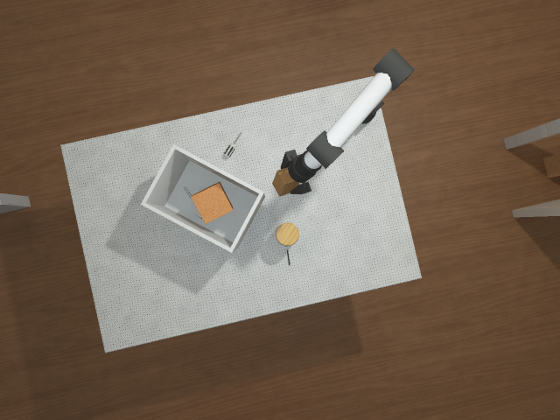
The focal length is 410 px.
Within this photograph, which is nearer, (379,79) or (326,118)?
(379,79)

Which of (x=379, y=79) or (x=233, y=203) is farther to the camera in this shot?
(x=233, y=203)

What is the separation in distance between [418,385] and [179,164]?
166.3 cm

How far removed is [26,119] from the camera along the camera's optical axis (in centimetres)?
212.0

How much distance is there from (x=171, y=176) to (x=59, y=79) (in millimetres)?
1272

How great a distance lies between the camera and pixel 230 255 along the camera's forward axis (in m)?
1.423

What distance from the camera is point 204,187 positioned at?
138.6cm

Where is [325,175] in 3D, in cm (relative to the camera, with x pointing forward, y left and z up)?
(144.0, -15.7, 12.0)

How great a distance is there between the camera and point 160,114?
2137mm

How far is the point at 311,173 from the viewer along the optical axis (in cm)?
108.3

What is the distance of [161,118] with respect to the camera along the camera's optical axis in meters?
2.136

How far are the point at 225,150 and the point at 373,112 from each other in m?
0.507

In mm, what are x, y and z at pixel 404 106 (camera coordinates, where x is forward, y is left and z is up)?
(2167, -652, 542)

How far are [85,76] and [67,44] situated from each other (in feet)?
0.630

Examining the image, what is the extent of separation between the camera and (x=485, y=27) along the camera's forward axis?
7.191 ft

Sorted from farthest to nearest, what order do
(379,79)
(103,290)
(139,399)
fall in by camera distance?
(139,399)
(103,290)
(379,79)

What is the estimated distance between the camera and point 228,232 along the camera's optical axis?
142.2 cm

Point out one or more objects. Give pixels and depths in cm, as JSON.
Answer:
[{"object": "box", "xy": [212, 202], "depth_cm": 126.6}, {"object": "jar", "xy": [287, 234], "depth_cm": 131.6}]
